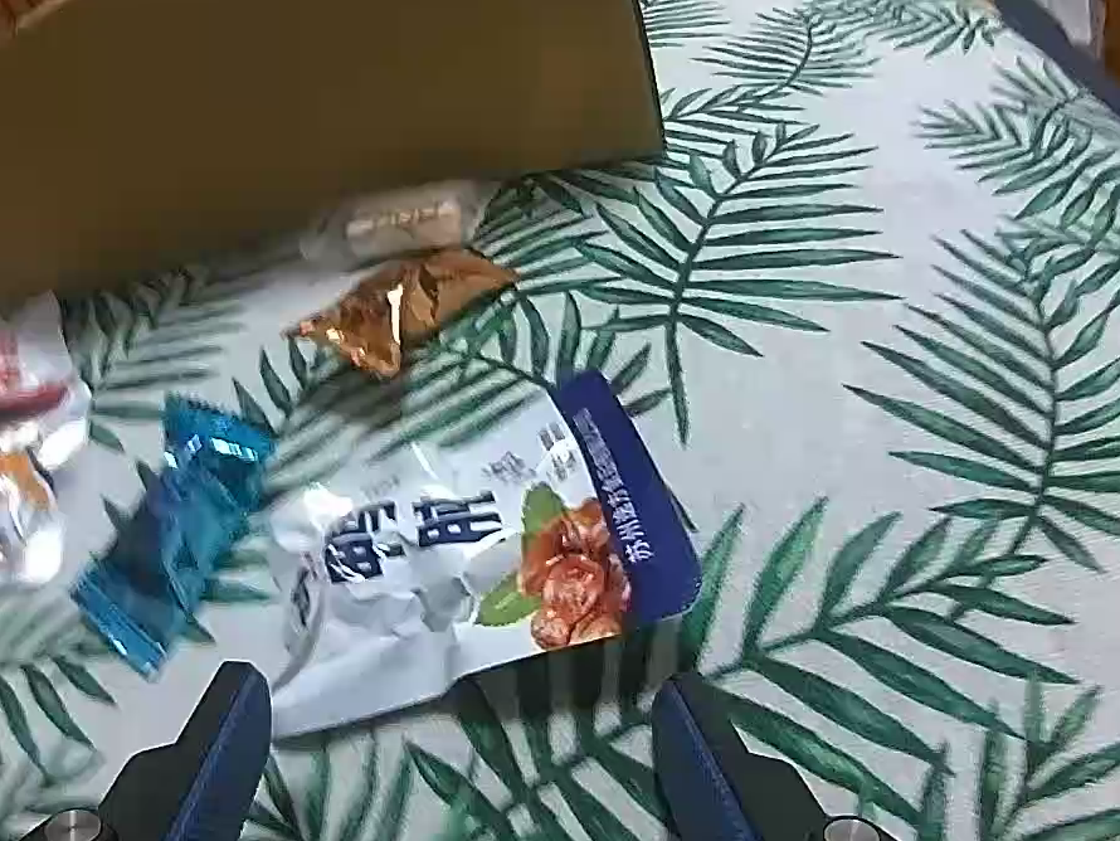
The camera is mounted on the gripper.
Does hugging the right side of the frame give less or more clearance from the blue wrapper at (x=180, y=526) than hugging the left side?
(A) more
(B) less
A

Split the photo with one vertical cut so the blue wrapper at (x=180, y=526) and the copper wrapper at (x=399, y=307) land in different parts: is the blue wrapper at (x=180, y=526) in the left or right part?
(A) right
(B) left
B

